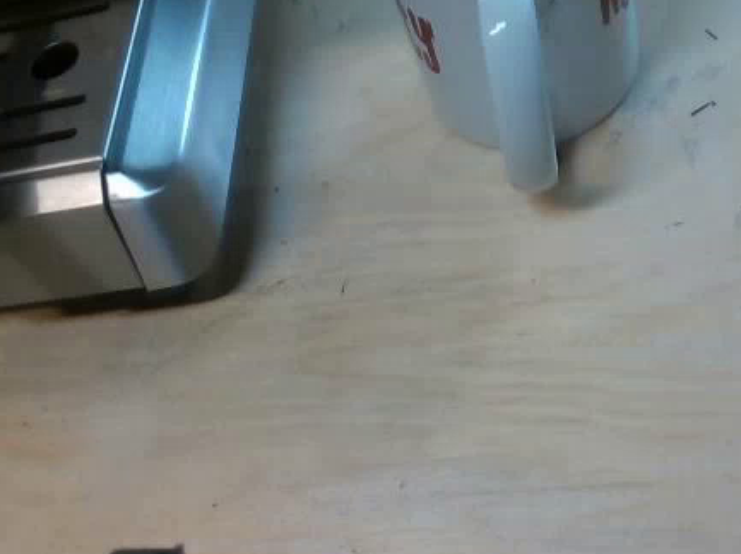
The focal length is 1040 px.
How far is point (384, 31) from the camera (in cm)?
43.1
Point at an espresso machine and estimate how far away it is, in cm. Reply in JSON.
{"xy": [67, 72], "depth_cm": 36.9}
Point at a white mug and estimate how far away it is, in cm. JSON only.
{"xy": [521, 23], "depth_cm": 30.2}
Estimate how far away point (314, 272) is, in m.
0.37
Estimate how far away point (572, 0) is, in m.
0.33
